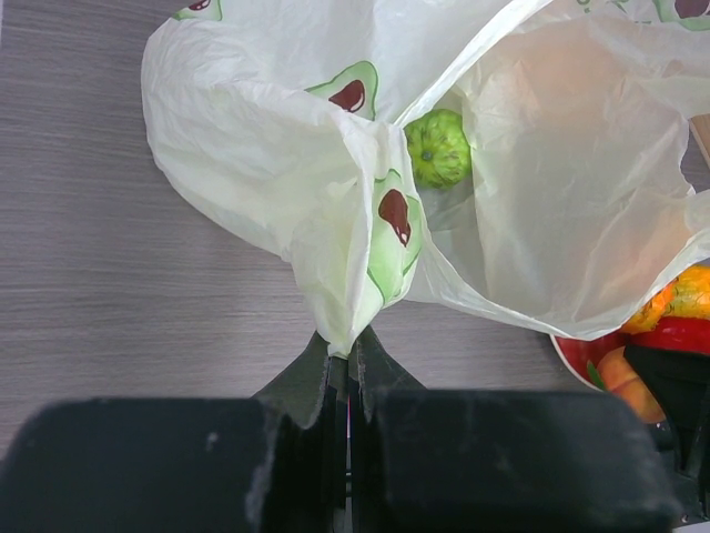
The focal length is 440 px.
depth from camera for the green fruit at column 437, row 148 39.1 centimeters
please estimate depth for pixel column 102, row 122 38.2 centimeters
i need the depth for pixel column 648, row 456 3.2 centimeters
What is the depth value of pixel column 223, row 516? 2.9 centimeters
Is pixel column 132, row 358 out past 30 centimeters from the camera? Yes
How far back from the lens is pixel column 135, row 230? 38.2 centimeters
What's the range from the camera to pixel column 254, row 340? 40.1 centimeters
